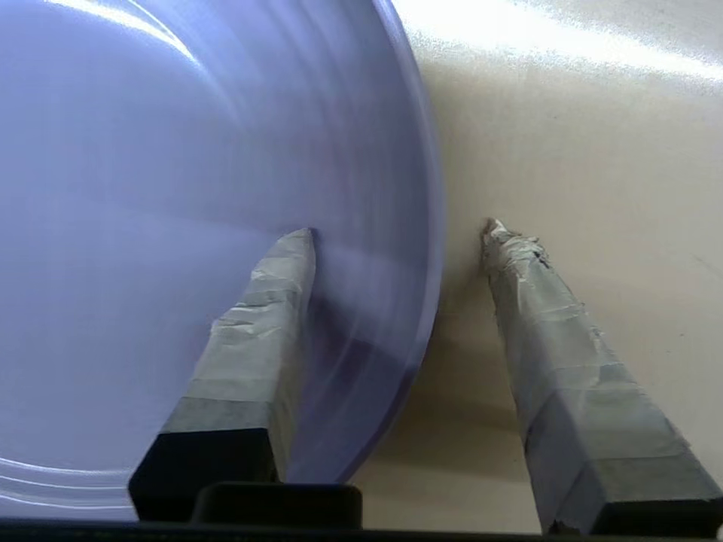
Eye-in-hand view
**Question:** At what distance from the camera does point (74,328) appear?
**Answer:** 16.9 cm.

**Question:** Depth estimate for point (196,279), please.
**Answer:** About 17.9 cm from the camera.

**Question:** Is distance camera to point (110,320) smaller than 7 cm? Write 1 for yes and 0 for no.
**Answer:** 0

